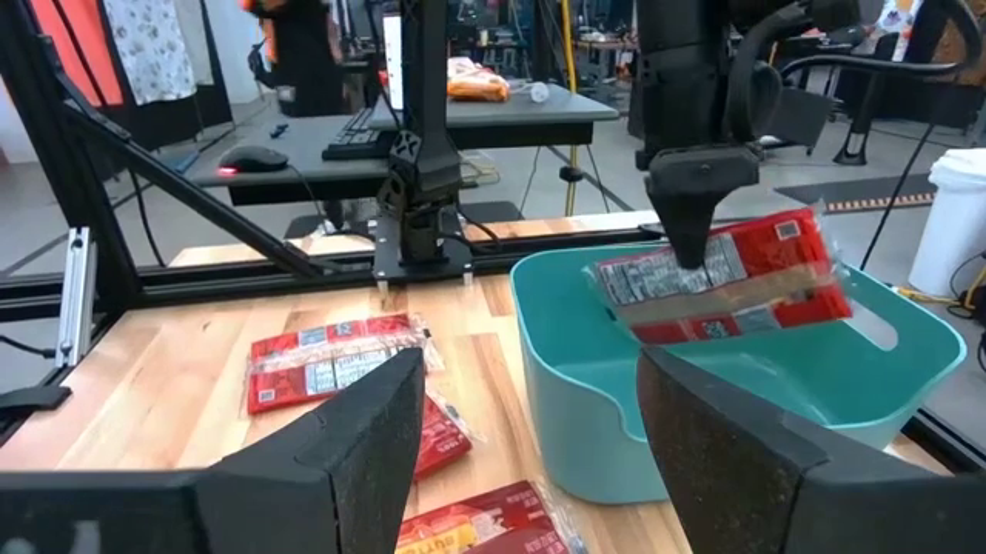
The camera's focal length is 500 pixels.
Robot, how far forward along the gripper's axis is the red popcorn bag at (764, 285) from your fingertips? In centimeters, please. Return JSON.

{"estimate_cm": 21}

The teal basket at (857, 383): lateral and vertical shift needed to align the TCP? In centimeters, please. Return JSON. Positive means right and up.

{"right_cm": 27, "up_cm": -15}

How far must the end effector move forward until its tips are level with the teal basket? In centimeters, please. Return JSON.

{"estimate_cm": 23}

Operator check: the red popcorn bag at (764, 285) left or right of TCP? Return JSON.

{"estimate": "right"}

